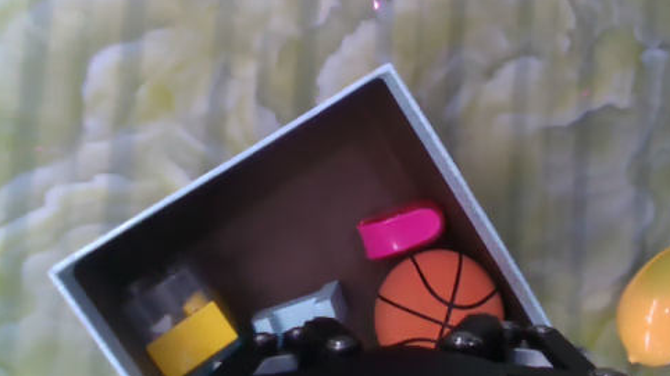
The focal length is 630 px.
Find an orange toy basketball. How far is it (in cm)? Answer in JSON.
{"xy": [438, 287], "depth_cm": 27.0}
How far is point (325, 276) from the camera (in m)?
0.309
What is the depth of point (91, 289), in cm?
23.5
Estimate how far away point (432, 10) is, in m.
0.331
